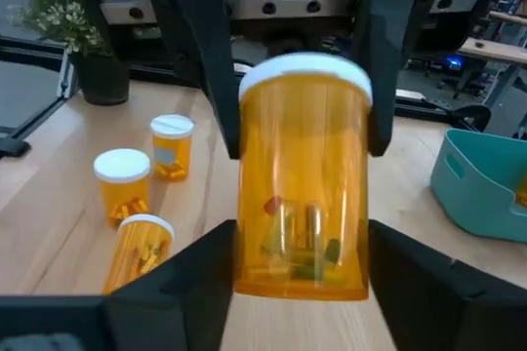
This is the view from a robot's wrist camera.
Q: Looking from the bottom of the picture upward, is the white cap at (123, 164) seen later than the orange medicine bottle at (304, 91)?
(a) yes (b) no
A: b
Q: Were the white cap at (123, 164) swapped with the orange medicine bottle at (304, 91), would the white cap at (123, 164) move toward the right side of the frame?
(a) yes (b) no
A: a
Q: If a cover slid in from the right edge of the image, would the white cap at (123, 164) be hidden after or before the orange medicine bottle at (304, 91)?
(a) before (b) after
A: b
